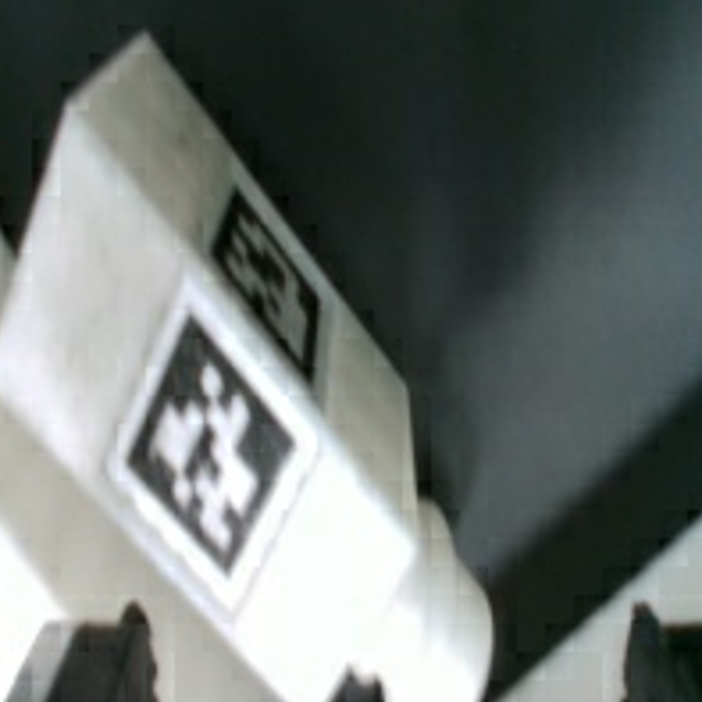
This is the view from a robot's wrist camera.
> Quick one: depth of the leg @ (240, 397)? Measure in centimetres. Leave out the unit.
8.5
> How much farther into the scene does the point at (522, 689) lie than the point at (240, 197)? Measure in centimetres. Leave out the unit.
3.6
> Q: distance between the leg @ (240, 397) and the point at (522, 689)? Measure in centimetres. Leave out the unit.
8.7
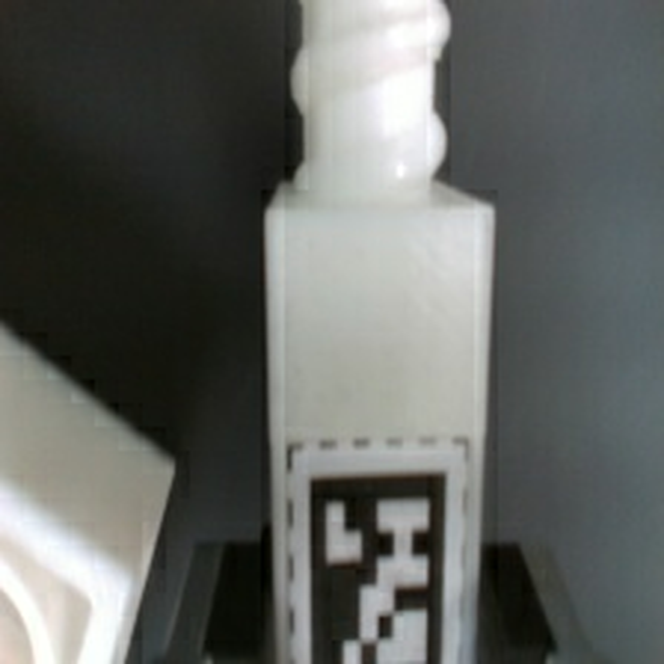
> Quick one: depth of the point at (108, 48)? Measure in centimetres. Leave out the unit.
11.7
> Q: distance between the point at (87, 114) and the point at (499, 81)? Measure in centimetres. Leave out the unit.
10.7
